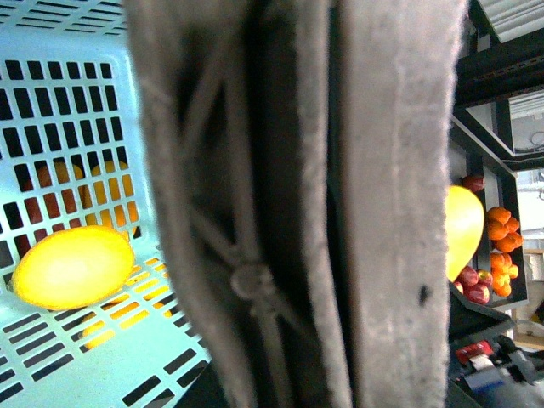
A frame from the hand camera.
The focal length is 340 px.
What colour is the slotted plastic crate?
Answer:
The crate is a pale blue-green.
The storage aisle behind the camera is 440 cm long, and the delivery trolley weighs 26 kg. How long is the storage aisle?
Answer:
440 cm
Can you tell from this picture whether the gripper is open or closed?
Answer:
No, one grey part of it fills the middle of the view, so it's hard to tell.
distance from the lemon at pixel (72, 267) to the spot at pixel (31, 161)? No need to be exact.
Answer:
0.09 meters.
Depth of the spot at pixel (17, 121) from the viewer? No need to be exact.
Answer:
0.25 meters.
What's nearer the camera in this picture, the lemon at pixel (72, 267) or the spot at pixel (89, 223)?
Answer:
The lemon at pixel (72, 267).
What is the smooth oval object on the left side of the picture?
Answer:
It looks like a yellow fruit, such as a lemon or a mango.
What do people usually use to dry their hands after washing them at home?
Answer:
A towel
